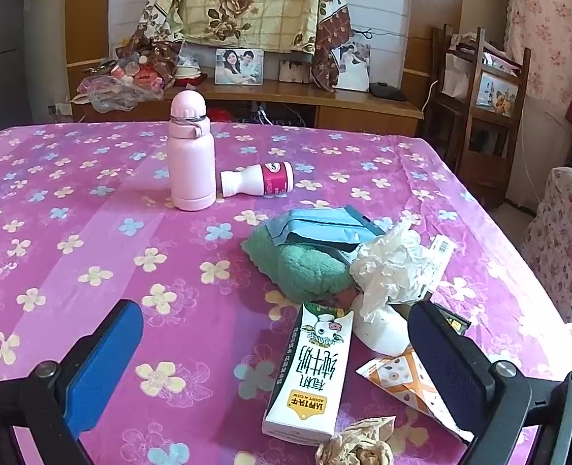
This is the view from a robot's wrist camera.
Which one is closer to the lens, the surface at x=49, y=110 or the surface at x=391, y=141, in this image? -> surface at x=391, y=141
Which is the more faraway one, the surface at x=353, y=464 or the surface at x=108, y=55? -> surface at x=108, y=55
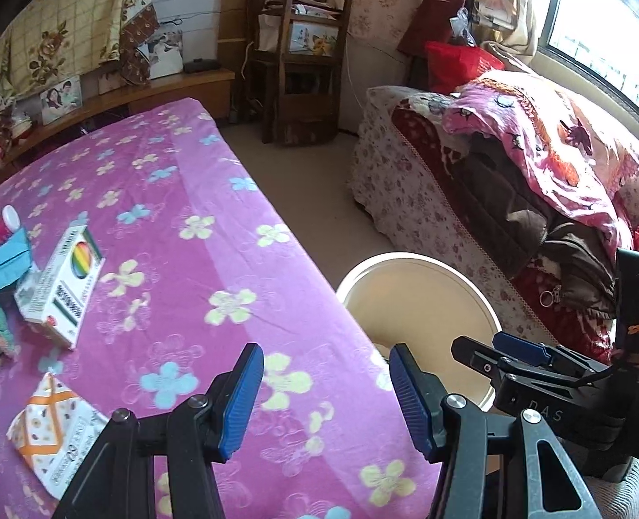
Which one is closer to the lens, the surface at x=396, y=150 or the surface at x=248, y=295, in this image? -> surface at x=248, y=295
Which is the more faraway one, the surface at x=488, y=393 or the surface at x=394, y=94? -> surface at x=394, y=94
